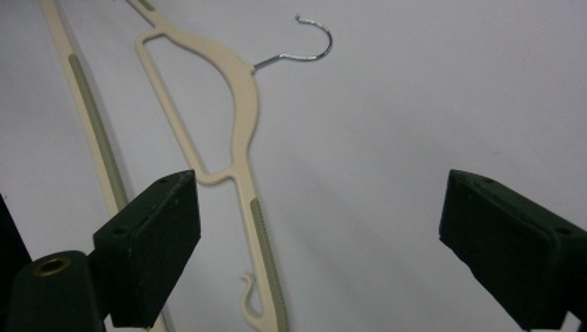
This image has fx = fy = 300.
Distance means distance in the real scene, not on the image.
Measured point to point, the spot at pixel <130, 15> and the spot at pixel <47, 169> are 0.152 metres apart.
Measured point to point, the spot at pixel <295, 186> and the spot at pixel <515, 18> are 0.262 metres apart.
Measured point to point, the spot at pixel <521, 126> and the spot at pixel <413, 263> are 0.139 metres apart.
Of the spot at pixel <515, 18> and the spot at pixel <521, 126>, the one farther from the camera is the spot at pixel <515, 18>.
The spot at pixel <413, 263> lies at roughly 0.177 metres from the camera.
